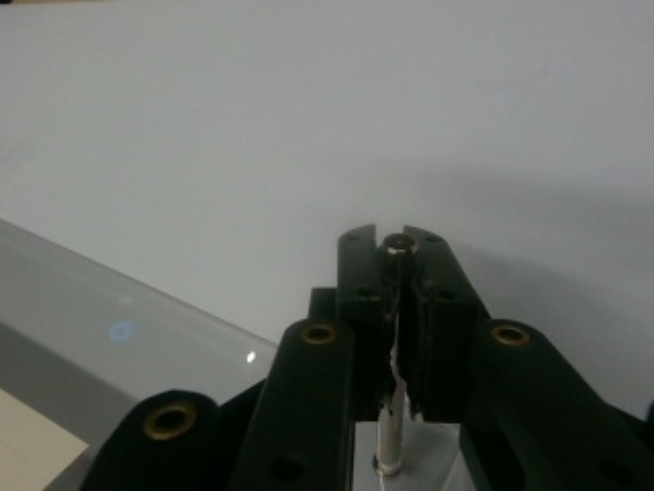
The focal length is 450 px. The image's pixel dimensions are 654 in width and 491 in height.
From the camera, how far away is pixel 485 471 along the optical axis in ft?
0.21

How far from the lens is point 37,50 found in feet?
1.15

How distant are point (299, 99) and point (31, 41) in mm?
286

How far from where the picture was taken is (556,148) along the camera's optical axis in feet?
0.48

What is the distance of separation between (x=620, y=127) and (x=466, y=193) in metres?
0.05

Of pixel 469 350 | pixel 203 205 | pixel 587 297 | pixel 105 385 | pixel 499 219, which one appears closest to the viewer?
pixel 469 350

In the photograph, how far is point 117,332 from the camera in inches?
7.03

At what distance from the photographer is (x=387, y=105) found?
0.18 m

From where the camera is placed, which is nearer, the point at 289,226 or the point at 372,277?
the point at 372,277

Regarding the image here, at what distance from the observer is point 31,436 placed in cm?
16.9

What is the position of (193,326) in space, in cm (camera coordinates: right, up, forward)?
(-4.9, -3.0, 16.7)

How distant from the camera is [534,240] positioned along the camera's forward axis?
0.442ft

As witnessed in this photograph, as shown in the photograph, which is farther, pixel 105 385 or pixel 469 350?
pixel 105 385

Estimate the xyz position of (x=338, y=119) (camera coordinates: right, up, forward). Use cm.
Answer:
(0.5, 5.4, 19.1)

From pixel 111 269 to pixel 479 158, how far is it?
159 millimetres

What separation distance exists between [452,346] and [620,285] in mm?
76

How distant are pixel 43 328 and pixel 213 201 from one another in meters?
0.09

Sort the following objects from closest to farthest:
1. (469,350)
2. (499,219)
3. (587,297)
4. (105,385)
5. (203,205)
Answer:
1. (469,350)
2. (587,297)
3. (499,219)
4. (105,385)
5. (203,205)

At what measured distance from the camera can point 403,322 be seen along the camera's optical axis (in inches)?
3.54

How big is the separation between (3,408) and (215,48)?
0.667 feet

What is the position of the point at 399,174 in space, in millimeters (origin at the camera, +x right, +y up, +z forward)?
(27, 26, 165)

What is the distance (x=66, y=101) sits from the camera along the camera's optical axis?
29.0cm
